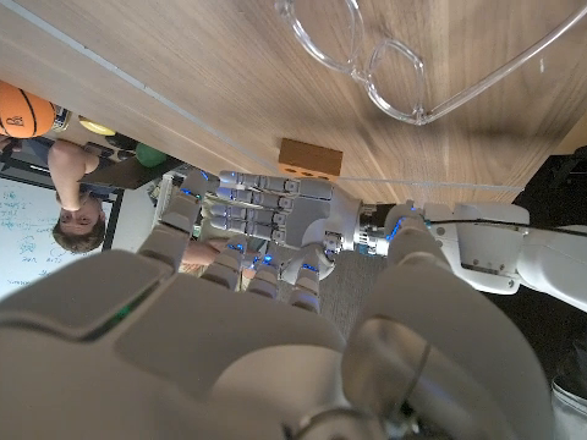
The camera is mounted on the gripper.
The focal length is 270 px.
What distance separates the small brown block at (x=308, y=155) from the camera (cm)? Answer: 42.8 cm.
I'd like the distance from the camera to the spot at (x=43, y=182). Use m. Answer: 1.711 m.
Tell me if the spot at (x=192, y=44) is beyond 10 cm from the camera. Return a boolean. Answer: True
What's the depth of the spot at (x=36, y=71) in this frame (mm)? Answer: 393 mm.
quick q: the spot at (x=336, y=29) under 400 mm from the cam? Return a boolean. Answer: True
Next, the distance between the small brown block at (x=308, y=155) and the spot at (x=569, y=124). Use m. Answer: 0.301 m.
